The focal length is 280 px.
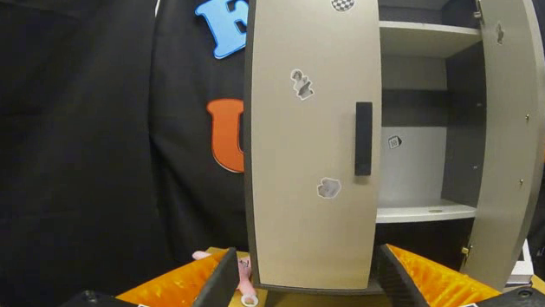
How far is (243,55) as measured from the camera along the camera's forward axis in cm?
95.6

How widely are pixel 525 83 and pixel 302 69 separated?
0.385 m

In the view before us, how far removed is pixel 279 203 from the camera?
54.7 cm

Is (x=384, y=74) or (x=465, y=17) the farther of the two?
(x=384, y=74)

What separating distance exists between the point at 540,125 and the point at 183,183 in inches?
43.51

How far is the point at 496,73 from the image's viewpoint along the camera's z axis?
0.358 metres

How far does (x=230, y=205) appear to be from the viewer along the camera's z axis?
1055 mm

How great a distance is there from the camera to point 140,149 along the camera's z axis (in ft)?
3.168

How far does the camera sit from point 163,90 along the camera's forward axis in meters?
1.018

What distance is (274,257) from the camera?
57.8 cm

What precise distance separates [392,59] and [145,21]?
907 millimetres

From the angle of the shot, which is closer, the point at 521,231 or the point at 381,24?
the point at 521,231

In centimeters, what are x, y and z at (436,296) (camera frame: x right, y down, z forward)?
(6.3, 6.9, 8.6)

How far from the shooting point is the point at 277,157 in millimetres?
526

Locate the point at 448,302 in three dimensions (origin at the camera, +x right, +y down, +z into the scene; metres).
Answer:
(0.065, 0.069, 0.078)

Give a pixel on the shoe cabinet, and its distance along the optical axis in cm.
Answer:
(360, 111), 45.6 cm

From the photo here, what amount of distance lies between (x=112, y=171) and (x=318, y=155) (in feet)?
2.428

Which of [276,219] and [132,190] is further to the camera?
[132,190]
